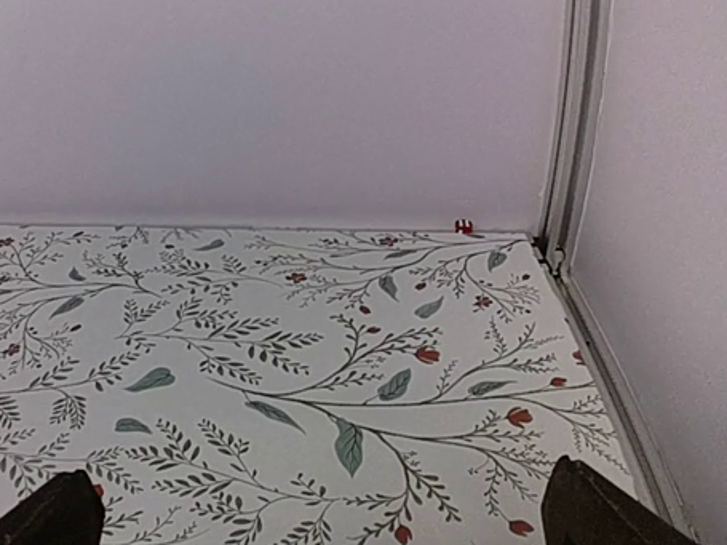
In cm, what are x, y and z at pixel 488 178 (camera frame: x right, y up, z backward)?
(11.6, 8.6, -49.2)

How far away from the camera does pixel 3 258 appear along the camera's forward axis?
1.405ft

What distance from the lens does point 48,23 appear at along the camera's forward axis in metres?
0.401

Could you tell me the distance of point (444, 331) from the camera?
0.366 metres

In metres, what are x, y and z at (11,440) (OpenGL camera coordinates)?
(-0.201, -0.103, -0.261)

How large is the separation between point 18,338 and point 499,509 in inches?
13.16

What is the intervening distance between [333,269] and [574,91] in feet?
0.841

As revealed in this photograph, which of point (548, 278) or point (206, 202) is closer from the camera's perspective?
point (548, 278)

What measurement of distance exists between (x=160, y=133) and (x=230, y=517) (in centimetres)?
35.3

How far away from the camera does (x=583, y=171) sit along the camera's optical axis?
0.451 m

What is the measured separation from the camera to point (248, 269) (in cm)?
42.6

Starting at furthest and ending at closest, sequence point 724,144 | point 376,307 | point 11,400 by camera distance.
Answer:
1. point 376,307
2. point 11,400
3. point 724,144

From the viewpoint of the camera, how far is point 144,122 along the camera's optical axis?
1.496 feet

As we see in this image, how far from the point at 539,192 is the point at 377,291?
204mm

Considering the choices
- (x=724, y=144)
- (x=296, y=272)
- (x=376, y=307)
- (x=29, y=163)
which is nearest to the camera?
(x=724, y=144)

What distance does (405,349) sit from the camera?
1.152 feet

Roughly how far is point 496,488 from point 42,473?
0.783 ft

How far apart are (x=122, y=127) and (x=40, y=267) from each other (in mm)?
150

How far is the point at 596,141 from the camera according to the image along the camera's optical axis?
1.414 feet

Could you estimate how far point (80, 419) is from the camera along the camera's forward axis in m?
0.282

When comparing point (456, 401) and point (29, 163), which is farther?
point (29, 163)

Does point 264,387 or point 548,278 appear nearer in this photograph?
point 264,387

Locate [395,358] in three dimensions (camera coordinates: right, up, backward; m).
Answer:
(0.020, -0.055, -0.344)
